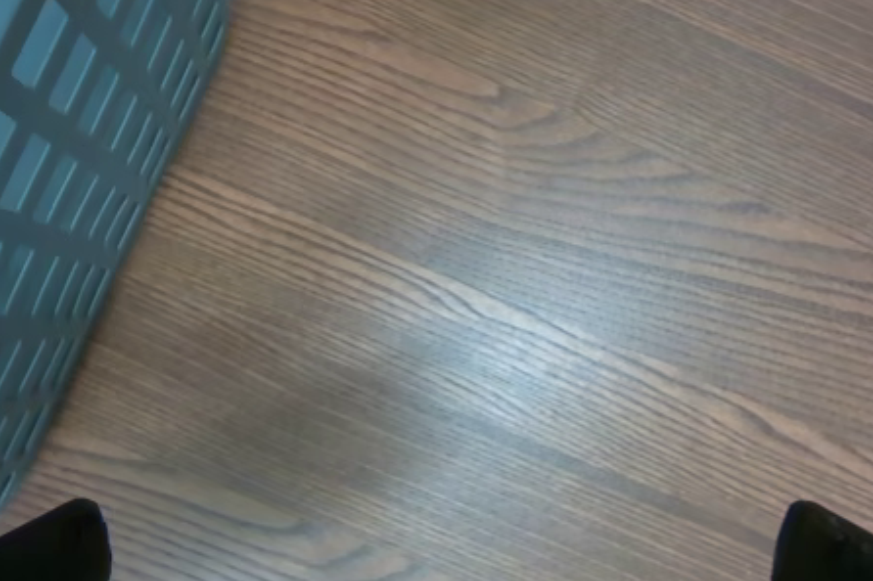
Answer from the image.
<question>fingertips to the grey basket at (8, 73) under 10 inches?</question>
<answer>Yes.</answer>
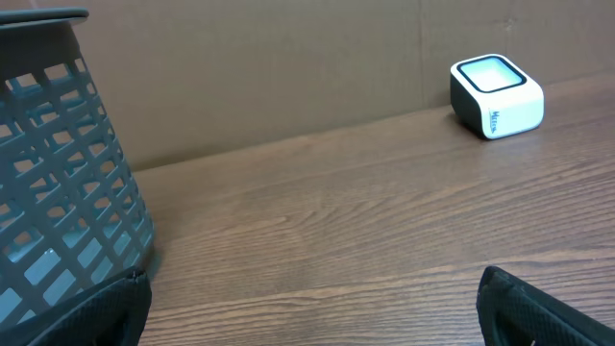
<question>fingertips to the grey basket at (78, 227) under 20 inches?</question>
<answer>Yes.</answer>
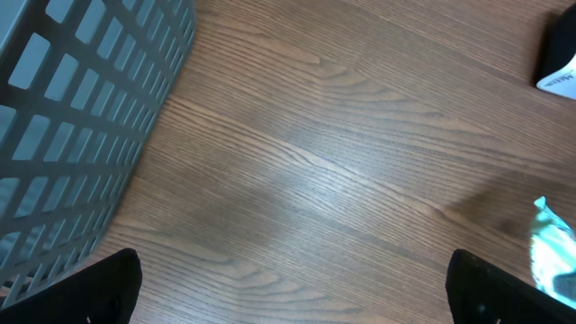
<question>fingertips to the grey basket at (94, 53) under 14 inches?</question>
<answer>Yes.</answer>
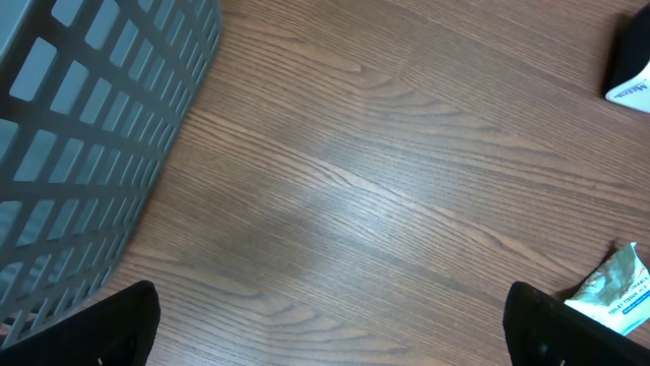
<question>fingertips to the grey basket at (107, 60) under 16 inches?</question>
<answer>Yes.</answer>
